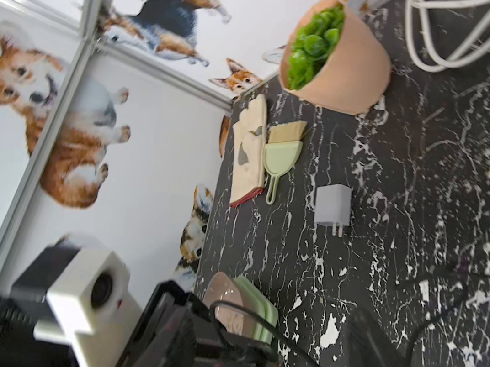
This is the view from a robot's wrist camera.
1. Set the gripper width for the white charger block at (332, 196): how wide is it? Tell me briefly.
That'd be about 5.2 centimeters.
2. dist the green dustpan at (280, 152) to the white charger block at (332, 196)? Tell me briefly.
20.6 centimeters or so.
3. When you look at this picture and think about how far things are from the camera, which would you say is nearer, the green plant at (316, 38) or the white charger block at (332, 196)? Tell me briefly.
The green plant is nearer.
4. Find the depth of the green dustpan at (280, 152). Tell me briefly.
I'd say 62.6 centimeters.
